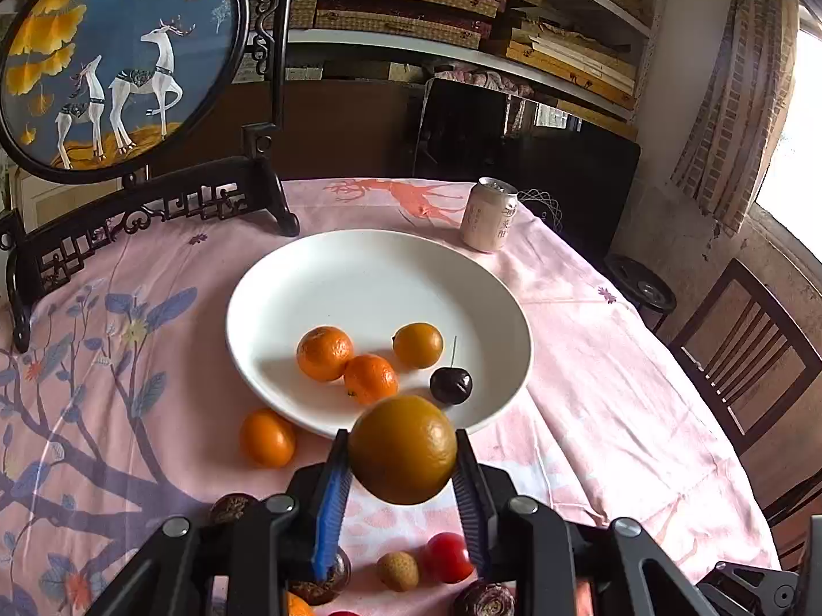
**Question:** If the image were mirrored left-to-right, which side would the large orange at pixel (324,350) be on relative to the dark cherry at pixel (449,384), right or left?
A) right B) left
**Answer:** A) right

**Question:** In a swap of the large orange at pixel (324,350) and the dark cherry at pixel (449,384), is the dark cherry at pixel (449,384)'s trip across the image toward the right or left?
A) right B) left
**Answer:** B) left

